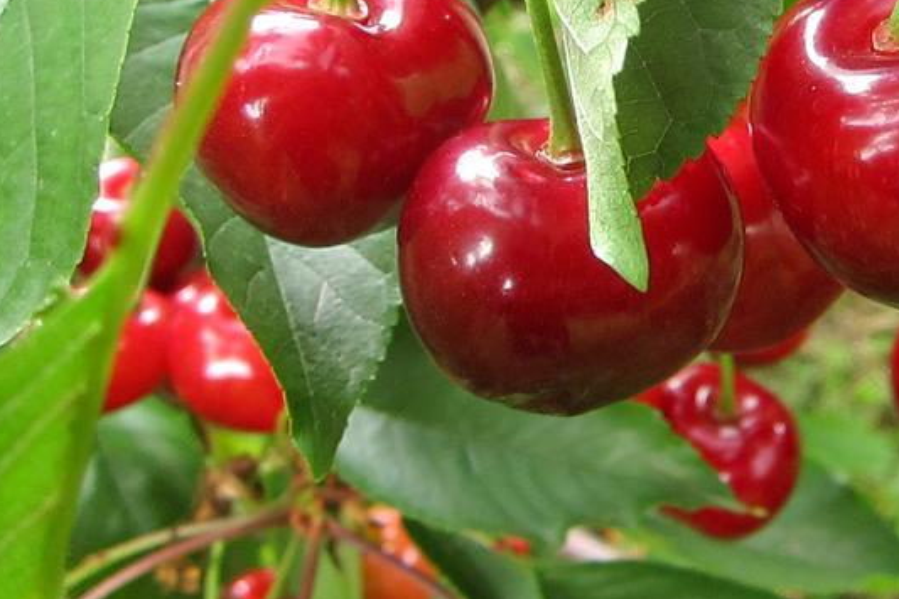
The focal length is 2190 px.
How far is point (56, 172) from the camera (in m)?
0.161
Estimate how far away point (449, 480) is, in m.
0.226
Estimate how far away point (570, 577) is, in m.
0.245
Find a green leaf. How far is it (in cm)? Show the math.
Position in the image: (510, 456)
Opposite edges: (348, 432), (719, 490)
Size in pixels = √((719 − 348)² + (490 − 432)²) = 376 px
Actual size ≈ 3.9 cm
Distance from the camera = focal length × actual size ÷ size in pixels = 2190 × 3.9 ÷ 376 = 22.7 cm
